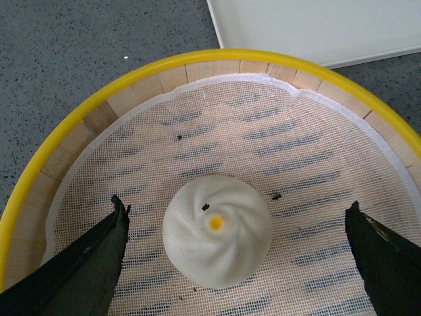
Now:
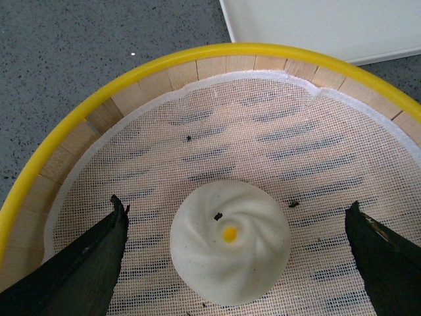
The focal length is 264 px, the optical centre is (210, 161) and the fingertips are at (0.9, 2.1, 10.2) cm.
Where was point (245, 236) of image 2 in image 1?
[230, 224]
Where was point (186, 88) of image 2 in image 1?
[176, 90]
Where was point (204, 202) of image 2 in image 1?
[193, 195]
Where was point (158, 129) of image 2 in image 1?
[151, 129]
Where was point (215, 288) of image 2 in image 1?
[204, 272]
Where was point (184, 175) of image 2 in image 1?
[175, 171]
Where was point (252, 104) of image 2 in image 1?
[238, 105]
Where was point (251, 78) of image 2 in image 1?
[237, 81]
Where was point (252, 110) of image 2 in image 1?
[238, 110]
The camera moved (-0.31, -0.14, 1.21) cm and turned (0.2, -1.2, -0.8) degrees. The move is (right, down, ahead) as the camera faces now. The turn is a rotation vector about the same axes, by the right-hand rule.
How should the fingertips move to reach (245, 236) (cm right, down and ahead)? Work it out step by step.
Same point in image 1: (230, 224)
Lens distortion: small
Without the rotation = (230, 224) rotated by (-0.2, 1.2, 0.8) degrees = (235, 225)
Shift in y = 225 - 236 = -11 px
Pixels from centre = 225 - 161 = 64 px
Depth = (focal length * move down - pixels from centre * move ahead) / shift = (264 * (-0.14) - 64 * 1.21) / (-11) = (-36.96 - 77.44) / (-11) = -114.4 / (-11) = 10.4 cm
Right of the camera = (x - centre x) * depth / focal length = (245 - 210) * 10.4 / 264 = 1.4 cm
Down from the camera = (y - centre y) * depth / focal length = (236 - 161) * 10.4 / 264 = 3.0 cm
Offset = (right, down, depth) - fingertips = (1.4, 3.0, 10.4) - (0.9, 2.1, 10.2) = (0.5, 0.9, 0.2) cm
Between the fingers? yes
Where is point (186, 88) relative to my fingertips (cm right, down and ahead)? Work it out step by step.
Same point in image 1: (176, 90)
Lens distortion: small
Without the rotation = (176, 90) rotated by (-0.2, 1.2, 0.8) degrees = (183, 91)
Shift in x = 183 - 186 = -3 px, too small to triangulate
Depth: about 15.8 cm
Right of the camera = (x - centre x) * depth / focal length = (186 - 210) * 15.8 / 264 = -1.4 cm
Down from the camera = (y - centre y) * depth / focal length = (88 - 161) * 15.8 / 264 = -4.4 cm
Offset = (right, down, depth) - fingertips = (-1.4, -4.4, 15.8) - (0.9, 2.1, 10.2) = (-2.3, -6.5, 5.6) cm
Between the fingers? no
